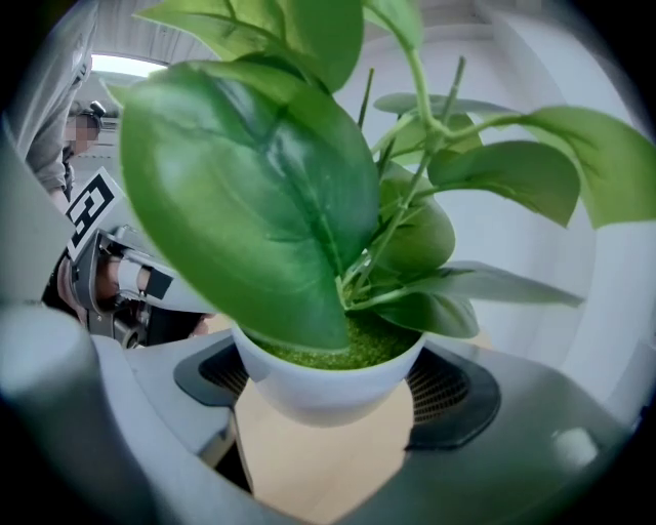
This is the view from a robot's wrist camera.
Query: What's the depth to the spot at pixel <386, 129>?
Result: 67.9 cm
